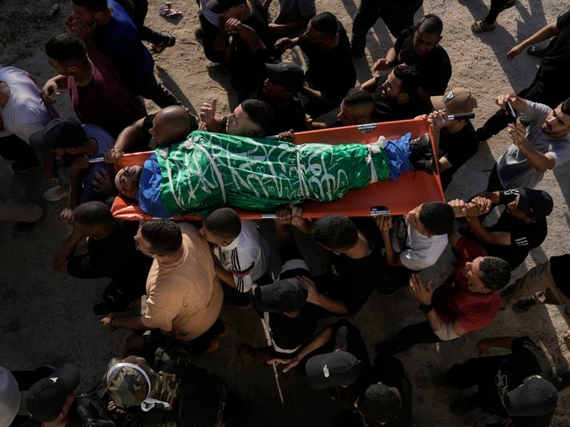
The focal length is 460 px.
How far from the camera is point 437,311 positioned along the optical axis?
331cm

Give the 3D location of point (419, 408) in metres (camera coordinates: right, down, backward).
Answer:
(1.11, 1.60, -3.74)

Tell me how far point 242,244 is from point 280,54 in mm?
2410

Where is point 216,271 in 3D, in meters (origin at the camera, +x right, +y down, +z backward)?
(-0.51, 0.44, -3.42)

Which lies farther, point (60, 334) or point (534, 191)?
point (60, 334)

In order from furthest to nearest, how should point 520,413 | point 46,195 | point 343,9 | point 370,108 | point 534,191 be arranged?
1. point 343,9
2. point 46,195
3. point 370,108
4. point 534,191
5. point 520,413

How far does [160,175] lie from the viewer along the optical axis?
3.54 metres

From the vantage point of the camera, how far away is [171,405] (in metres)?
2.81

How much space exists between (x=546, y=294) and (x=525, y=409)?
1348 millimetres

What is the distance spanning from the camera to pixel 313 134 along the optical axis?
12.4ft

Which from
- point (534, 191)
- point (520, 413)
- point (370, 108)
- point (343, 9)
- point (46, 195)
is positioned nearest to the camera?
point (520, 413)

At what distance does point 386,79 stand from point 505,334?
246 cm

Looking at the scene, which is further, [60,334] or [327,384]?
[60,334]

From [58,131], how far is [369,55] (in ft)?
12.1

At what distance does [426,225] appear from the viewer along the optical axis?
3021 millimetres

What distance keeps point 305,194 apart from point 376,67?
183 centimetres

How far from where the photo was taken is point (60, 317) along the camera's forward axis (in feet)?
13.6

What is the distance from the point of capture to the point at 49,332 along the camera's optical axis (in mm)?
4086

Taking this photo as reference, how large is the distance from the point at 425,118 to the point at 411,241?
1.02 meters

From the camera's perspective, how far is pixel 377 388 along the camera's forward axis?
270cm

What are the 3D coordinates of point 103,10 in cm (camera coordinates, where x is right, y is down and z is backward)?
(-149, -167, -380)

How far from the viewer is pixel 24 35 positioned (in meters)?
5.66

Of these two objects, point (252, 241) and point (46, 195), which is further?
point (46, 195)
